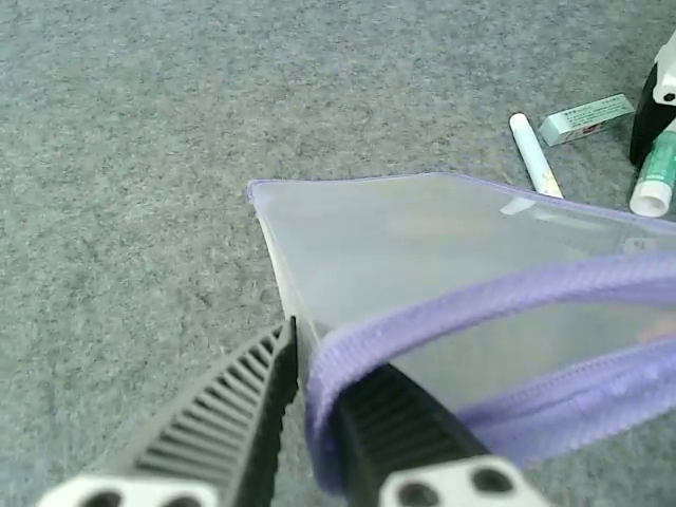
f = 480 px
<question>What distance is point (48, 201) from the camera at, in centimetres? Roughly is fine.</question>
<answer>30 cm</answer>
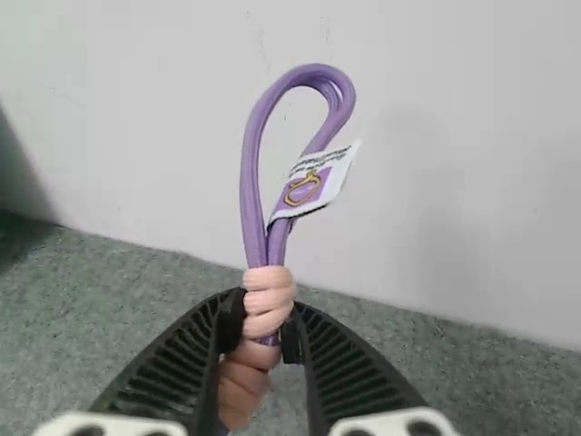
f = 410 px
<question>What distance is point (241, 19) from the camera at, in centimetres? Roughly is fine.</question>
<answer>25 cm</answer>
